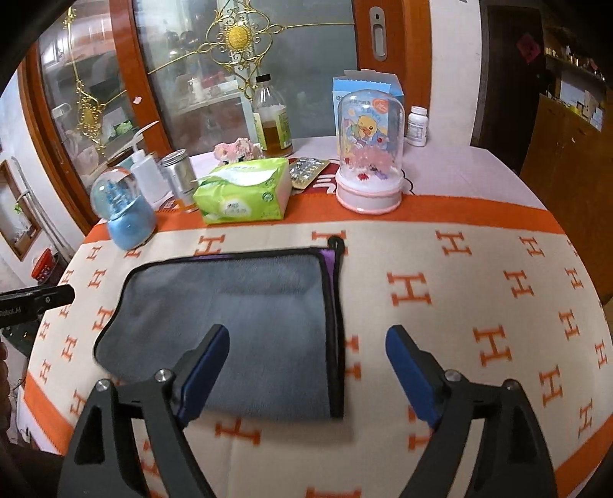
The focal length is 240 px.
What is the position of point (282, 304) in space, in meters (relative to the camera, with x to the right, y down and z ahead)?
(-0.025, 0.042, 0.234)

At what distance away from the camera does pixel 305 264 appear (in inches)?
10.30

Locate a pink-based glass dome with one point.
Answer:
(370, 153)

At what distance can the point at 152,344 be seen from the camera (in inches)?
8.37

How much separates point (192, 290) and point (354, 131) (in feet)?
0.934

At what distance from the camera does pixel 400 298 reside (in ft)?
0.784

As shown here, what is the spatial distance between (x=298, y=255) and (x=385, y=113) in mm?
209

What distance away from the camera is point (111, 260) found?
343 millimetres

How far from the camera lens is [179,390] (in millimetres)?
62

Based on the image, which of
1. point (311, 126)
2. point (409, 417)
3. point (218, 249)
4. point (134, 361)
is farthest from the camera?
point (311, 126)

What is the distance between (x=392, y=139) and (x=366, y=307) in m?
0.214

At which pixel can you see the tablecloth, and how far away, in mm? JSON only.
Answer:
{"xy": [460, 268], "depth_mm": 253}

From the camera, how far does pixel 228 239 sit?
1.089 feet

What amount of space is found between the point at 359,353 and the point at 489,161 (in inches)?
24.44

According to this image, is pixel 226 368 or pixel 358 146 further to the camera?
pixel 358 146

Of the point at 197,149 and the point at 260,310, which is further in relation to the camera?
the point at 197,149

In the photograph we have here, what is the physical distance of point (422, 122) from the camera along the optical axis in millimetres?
443

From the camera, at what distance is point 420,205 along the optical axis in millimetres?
338

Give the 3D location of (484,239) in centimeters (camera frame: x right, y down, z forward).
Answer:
(26.6, -3.6, 27.9)
